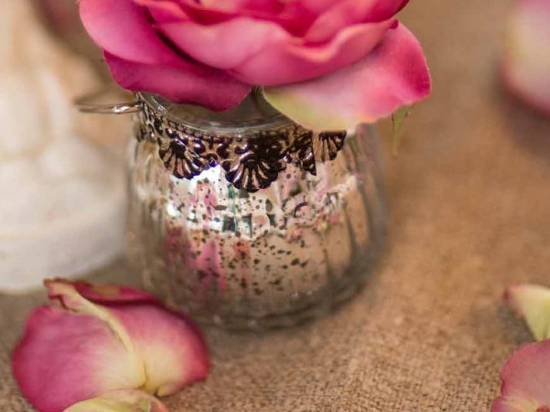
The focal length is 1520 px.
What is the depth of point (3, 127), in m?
0.440
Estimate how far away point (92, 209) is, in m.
0.432
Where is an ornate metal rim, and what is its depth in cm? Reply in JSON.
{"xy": [235, 146], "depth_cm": 37.2}
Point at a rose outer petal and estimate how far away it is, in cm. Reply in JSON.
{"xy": [103, 347], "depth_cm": 38.9}
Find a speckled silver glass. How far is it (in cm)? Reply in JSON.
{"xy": [252, 213], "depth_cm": 38.7}
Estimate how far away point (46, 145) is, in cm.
44.1
